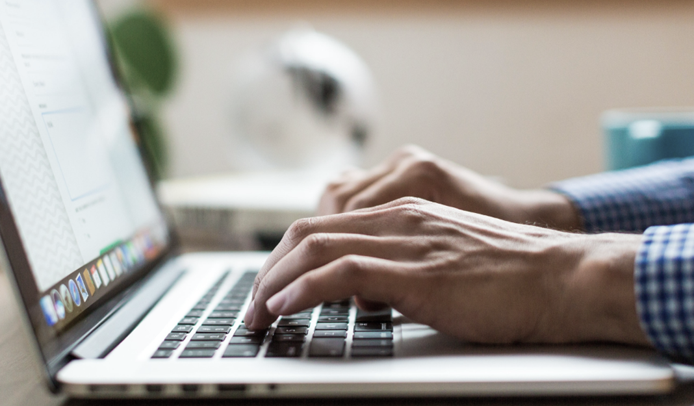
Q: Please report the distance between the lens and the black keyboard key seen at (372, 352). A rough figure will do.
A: ~31 centimeters
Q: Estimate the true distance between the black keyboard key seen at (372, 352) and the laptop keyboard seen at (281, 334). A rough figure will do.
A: ~4 centimeters
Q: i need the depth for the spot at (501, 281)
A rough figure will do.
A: ~33 centimeters
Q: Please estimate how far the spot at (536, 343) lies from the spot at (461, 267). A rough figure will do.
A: ~4 centimeters
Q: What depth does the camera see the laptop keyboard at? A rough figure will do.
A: ~33 centimeters
